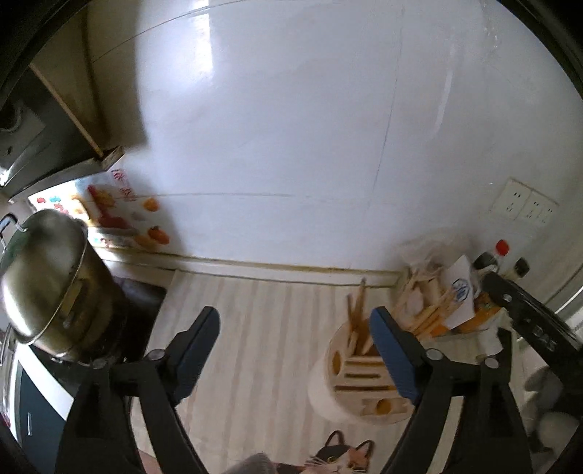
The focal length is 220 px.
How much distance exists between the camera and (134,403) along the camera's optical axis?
29.3cm

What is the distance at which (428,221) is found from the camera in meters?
0.350

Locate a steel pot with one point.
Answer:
[47, 280]

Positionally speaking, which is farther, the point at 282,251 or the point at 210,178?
the point at 282,251

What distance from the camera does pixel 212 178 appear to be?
1.086ft

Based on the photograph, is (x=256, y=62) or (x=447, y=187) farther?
(x=447, y=187)

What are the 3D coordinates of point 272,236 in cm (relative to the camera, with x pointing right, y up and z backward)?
(-3.9, 2.0, -42.4)

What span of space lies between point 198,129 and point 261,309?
370mm

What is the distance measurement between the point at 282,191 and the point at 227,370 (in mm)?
349

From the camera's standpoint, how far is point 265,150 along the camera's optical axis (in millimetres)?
289

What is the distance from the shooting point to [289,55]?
18.5 cm

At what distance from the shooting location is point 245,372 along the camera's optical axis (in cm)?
37.6

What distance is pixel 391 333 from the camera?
8.8cm

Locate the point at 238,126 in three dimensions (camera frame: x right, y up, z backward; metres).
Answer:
(-0.072, 0.162, -0.262)

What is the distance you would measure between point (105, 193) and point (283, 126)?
0.425 m

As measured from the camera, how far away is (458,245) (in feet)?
1.196

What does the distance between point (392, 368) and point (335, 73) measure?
0.280 metres

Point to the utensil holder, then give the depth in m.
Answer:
[359, 386], 0.195 m

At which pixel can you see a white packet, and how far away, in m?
[459, 287], 0.309 m

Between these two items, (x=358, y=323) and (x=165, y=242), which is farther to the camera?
(x=165, y=242)
